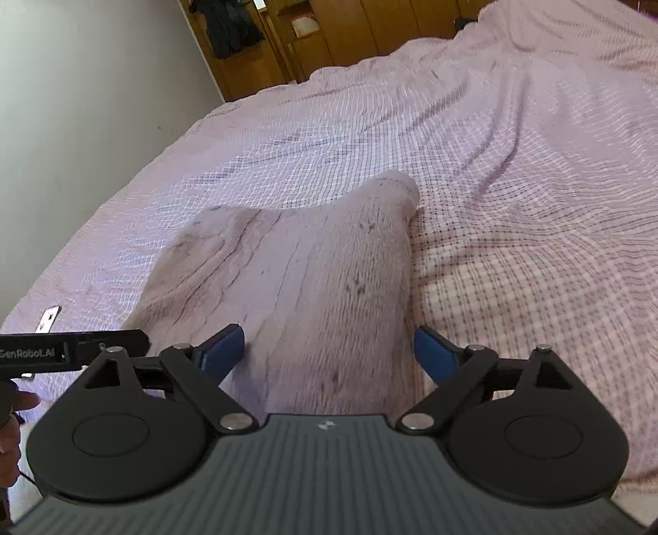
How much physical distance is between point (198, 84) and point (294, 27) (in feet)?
3.649

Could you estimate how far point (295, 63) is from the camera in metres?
2.546

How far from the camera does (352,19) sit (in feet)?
6.687

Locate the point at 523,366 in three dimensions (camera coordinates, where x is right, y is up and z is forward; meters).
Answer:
(0.061, -0.032, 0.078)

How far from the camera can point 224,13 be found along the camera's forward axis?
2269 mm

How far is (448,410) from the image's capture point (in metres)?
0.060

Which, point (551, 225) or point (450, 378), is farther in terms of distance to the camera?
point (551, 225)

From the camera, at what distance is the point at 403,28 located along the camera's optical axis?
198.3 centimetres

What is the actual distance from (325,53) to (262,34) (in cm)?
70.8

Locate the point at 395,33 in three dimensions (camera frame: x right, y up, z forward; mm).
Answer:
(569, 1961, 2034)

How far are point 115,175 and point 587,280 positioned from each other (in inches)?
94.25

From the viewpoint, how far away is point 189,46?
2369 mm

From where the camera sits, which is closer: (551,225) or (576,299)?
(576,299)

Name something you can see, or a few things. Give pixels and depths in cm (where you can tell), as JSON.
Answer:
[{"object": "wooden wardrobe", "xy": [329, 37], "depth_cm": 220.2}, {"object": "bedspread", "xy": [513, 185], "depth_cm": 31.1}, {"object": "grey wall", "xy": [82, 103]}]

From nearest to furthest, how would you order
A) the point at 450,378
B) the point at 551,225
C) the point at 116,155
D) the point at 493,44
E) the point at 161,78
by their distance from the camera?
the point at 450,378 < the point at 551,225 < the point at 493,44 < the point at 116,155 < the point at 161,78

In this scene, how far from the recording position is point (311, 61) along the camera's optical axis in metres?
2.496

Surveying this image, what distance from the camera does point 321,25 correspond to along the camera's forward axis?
6.999 feet

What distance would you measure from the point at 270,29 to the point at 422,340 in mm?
3269
